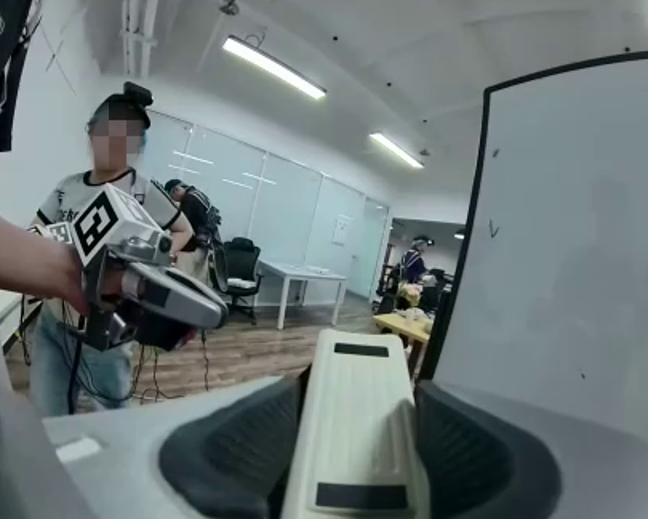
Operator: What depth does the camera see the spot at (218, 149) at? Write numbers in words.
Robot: three hundred thirty-three centimetres
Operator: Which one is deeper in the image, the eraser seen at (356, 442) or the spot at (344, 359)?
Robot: the spot at (344, 359)
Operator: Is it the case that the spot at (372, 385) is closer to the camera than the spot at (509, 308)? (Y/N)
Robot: Y
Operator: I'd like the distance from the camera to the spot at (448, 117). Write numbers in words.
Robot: three hundred fifty-six centimetres
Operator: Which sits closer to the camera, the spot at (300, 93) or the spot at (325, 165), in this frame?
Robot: the spot at (300, 93)
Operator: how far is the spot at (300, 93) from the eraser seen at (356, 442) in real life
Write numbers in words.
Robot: four hundred fifty-eight centimetres
